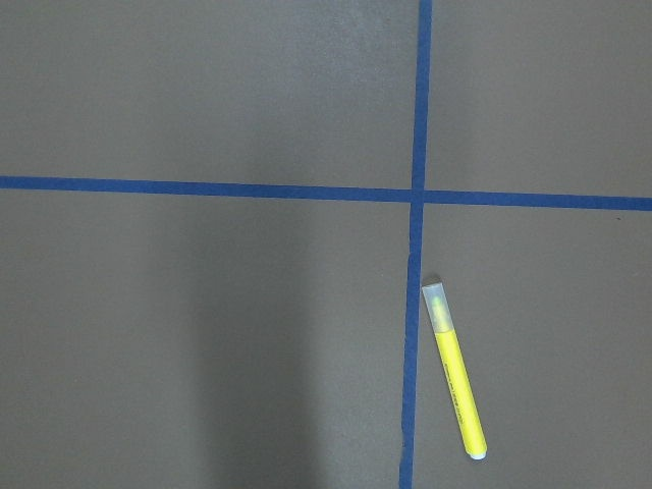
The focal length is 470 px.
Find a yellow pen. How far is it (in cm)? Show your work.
Position in the image: (433, 292)
Opposite edges: (431, 285), (478, 458)
Size in the image = √((478 − 431)² + (458 − 285)²) = 179 px
Real size ≈ 13.5 cm
Depth = focal length × real size ÷ size in the image = 470 × 13.5 ÷ 179 = 35.4 cm
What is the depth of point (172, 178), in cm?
37.5
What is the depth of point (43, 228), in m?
0.380
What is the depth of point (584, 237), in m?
0.361
